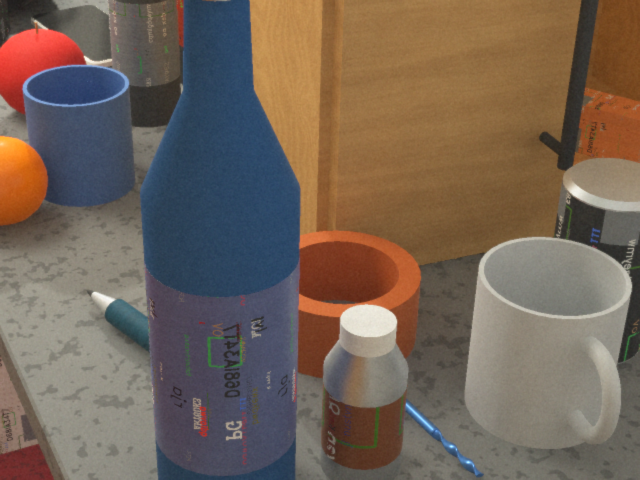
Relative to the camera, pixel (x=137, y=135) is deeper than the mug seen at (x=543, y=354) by 0.378 metres.
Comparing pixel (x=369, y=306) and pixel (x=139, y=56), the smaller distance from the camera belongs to pixel (x=369, y=306).
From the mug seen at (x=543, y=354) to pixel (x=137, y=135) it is 0.499 metres.
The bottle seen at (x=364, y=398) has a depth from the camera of 0.605 metres.
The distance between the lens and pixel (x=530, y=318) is 0.629 metres.
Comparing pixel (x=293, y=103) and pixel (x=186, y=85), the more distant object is pixel (x=293, y=103).
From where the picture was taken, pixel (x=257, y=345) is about 0.551 metres away.
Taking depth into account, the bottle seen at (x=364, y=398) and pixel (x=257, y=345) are 0.083 metres apart.
